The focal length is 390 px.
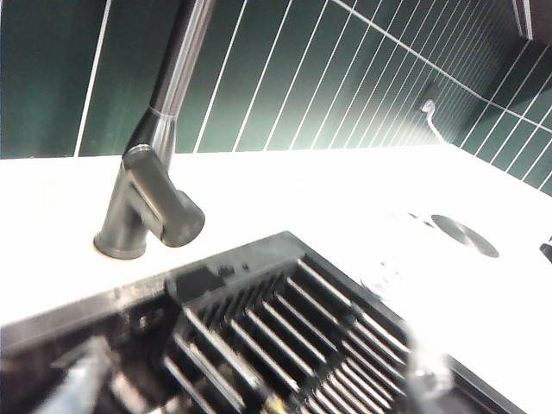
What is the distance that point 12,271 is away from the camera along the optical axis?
0.303 metres

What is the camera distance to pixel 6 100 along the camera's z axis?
0.302 metres

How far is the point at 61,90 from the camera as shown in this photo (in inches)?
12.98

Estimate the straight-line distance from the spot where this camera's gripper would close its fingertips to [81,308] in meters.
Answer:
0.250

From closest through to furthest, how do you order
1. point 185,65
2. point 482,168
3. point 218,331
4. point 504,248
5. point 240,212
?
point 185,65 → point 218,331 → point 240,212 → point 504,248 → point 482,168

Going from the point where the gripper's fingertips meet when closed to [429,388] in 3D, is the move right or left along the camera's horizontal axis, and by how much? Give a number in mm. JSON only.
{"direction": "right", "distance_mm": 167}

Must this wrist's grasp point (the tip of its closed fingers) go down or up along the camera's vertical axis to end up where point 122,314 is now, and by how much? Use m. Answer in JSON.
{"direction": "down", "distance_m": 0.047}

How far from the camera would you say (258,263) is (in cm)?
44.4

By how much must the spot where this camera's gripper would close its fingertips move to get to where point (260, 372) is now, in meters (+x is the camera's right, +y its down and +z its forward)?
(-0.015, 0.137, 0.324)

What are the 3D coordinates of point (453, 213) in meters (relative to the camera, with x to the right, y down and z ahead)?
(0.443, 0.014, 1.025)

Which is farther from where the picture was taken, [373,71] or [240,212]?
[373,71]

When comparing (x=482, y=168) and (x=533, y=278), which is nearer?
(x=533, y=278)

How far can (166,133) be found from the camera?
32.5 cm

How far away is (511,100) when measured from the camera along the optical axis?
1.753m

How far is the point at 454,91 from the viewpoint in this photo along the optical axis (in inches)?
53.05

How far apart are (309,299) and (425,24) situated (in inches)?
26.19

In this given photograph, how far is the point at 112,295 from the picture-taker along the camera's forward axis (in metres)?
0.320

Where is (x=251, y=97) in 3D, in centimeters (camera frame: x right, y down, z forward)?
(-4.3, -15.0, 52.9)

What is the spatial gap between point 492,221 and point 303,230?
0.786 metres

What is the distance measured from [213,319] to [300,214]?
267 mm

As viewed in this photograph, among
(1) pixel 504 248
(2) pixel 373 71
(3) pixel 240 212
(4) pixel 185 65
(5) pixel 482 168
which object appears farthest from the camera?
(5) pixel 482 168

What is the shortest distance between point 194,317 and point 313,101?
43.8cm

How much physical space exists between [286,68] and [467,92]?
1218mm

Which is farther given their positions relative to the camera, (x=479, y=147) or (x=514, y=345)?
(x=479, y=147)

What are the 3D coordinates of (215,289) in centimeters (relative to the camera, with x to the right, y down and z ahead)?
(-6.6, 7.8, 37.7)

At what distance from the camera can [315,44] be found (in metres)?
0.573

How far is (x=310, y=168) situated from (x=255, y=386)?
51.9 cm
